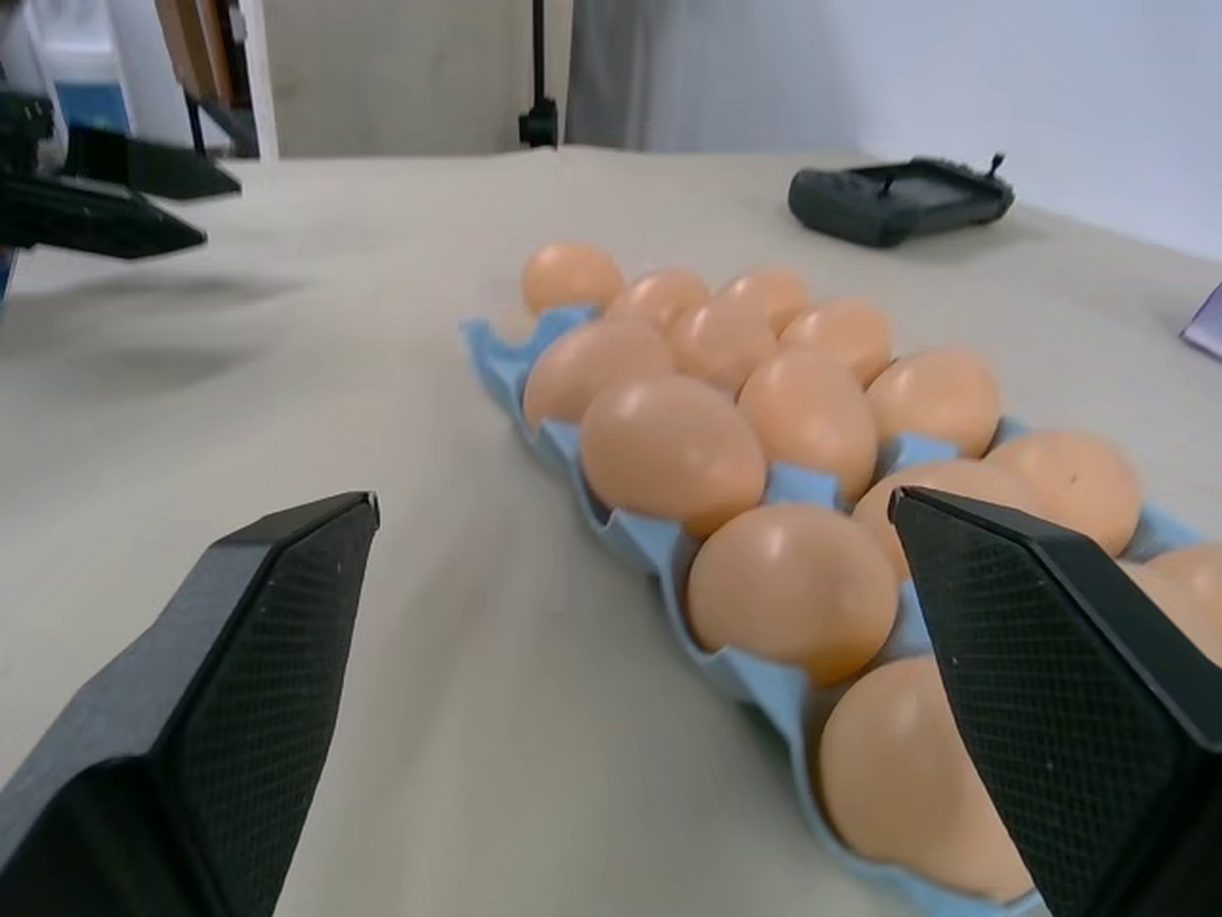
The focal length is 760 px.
the egg at (673, 449) est. width (cm) = 5.1
